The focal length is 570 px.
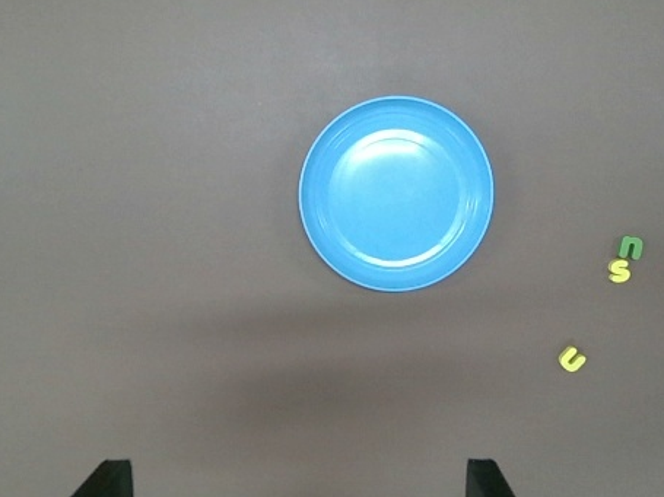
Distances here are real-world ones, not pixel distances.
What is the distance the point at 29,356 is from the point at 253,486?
0.947 ft

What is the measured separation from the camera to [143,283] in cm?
61.1

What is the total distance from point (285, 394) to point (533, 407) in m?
0.279

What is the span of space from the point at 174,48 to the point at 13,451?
1.583 feet

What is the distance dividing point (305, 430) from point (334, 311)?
14.2cm

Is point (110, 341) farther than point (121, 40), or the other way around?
point (110, 341)

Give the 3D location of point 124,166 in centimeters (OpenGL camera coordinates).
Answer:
(-21.7, 8.5, -59.4)

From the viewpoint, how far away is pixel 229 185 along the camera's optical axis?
0.597 metres

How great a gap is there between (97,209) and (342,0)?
1.095 feet

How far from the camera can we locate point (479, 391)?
0.627 m

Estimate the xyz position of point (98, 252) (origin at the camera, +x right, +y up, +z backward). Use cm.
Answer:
(-25.0, -0.5, -60.7)

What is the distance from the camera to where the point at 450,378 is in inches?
24.61

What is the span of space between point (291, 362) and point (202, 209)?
0.192m

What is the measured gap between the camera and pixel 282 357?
62.2cm

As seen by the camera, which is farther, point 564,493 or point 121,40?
point 564,493

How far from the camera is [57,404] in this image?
0.630 m

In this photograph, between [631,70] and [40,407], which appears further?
[40,407]

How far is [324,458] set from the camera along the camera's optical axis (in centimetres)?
63.8

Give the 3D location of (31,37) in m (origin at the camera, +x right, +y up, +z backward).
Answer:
(-0.306, 0.215, -0.577)

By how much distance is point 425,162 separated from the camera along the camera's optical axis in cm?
58.7

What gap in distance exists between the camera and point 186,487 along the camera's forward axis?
2.109 feet
